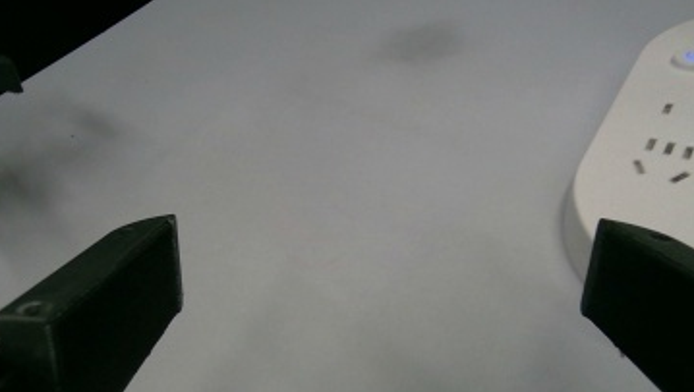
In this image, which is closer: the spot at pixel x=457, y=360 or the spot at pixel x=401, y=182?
spot at pixel x=457, y=360

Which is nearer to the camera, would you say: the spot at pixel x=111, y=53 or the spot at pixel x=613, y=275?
spot at pixel x=613, y=275

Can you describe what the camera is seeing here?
Two dark gripper fingers reach in from the lower left and lower right over a mostly bare, pale grey surface. A white power strip with a small blue light sits at the right edge, partly cut off by the frame. There are some faint dark smudges on the surface or lens, and a black shape fills the top left corner.

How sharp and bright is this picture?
Rather dim and slightly blurry

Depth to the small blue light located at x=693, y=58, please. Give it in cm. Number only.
19.7

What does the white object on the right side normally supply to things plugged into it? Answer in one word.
Electricity

